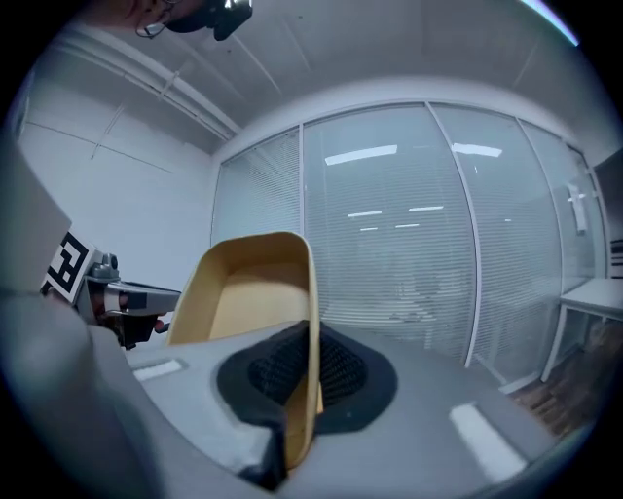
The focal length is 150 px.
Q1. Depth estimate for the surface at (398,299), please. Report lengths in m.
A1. 0.764 m.

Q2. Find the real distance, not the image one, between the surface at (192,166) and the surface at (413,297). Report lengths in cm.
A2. 256.2 cm.

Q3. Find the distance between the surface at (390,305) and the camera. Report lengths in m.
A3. 0.776 m.

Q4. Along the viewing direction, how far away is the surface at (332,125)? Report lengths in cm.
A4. 101.4 cm.

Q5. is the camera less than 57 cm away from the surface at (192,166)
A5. Nope.

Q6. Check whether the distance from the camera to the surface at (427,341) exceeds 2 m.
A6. Nope.

